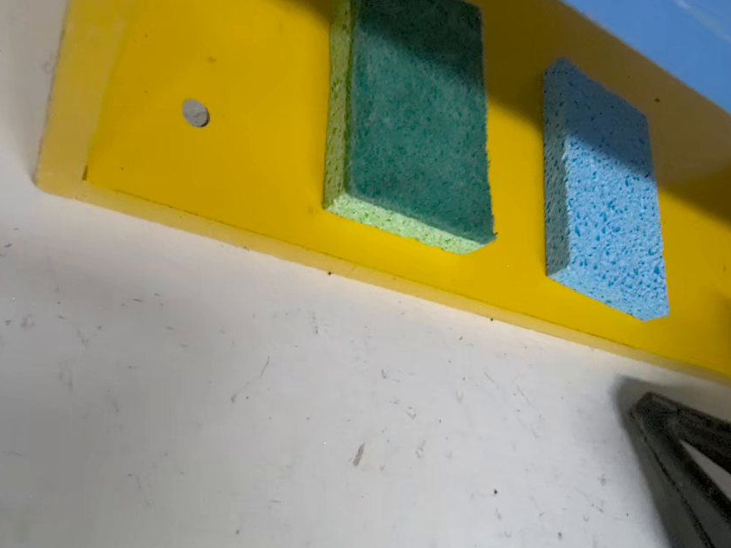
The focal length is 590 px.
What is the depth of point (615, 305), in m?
0.294
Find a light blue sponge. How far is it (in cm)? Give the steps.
Pixel: (602, 196)
Opposite edges: (589, 78), (609, 306)
Apparent size = √((609 − 589)² + (306 − 78)²) = 229 px
True size ≈ 11.9 cm
Distance from the camera = focal length × true size ÷ apparent size = 590 × 11.9 ÷ 229 = 30.7 cm
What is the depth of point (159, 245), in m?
0.198
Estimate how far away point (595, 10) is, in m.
0.114
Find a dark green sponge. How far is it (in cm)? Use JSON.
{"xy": [411, 96], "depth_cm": 23.5}
